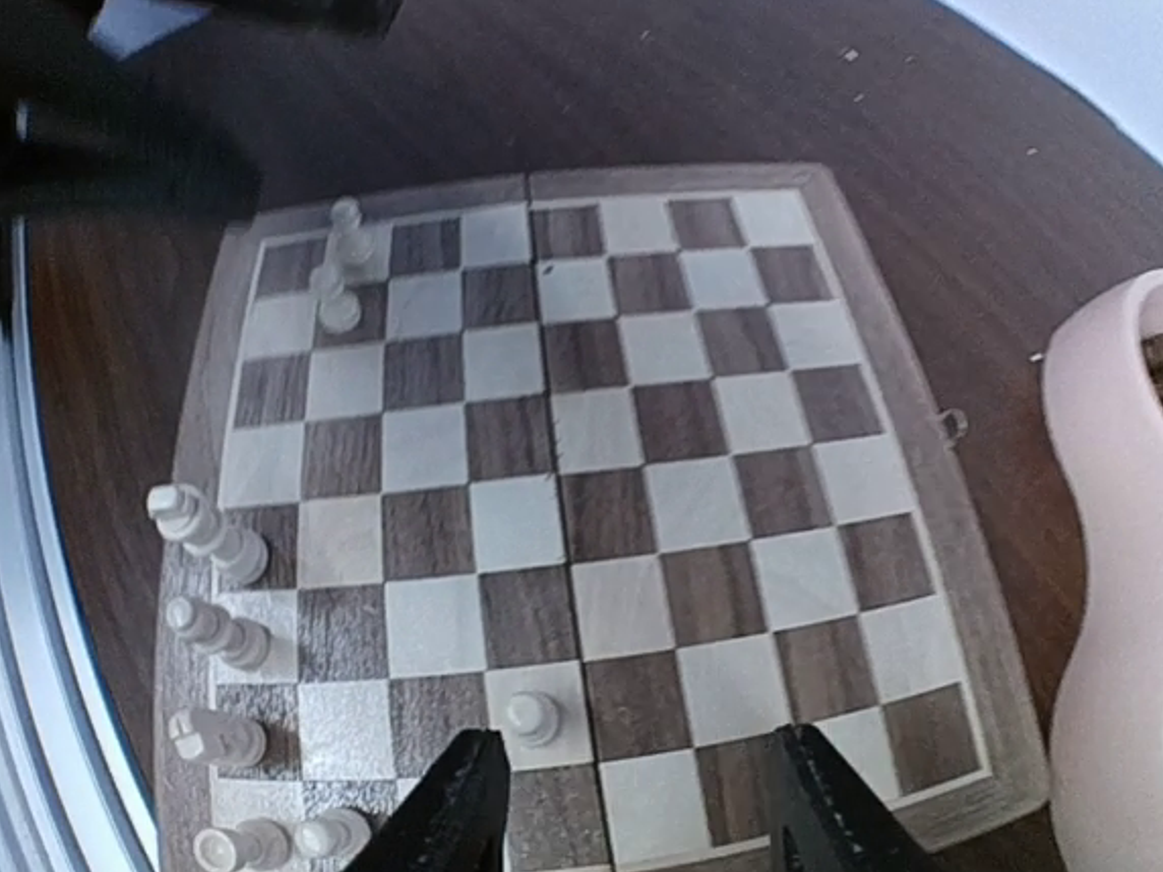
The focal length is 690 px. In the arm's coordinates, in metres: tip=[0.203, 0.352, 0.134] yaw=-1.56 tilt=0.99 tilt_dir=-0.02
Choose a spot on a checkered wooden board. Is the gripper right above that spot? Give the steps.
Checkered wooden board: pixel (592, 470)
Spot straight below the gripper: (624, 775)
Error right in the image: about -0.010 m
Error up in the image: about 0.096 m
Image right, in the arm's axes = (cos(yaw), sin(yaw)) = (cos(-1.56), sin(-1.56)) = (0.011, -1.000)
Image up, in the arm's axes = (-sin(yaw), cos(yaw)) = (1.000, 0.011)
Move = error right * image right + error up * image up = -0.010 * (0.011, -1.000) + 0.096 * (1.000, 0.011) = (0.096, 0.011) m
Target = tip + move = (0.203, 0.352) + (0.096, 0.011) = (0.299, 0.363) m
Distance to move = sqrt(0.096^2 + 0.011^2) = 0.097 m
Lined up (within 0.02 m)? 0.097 >= 0.02, so no
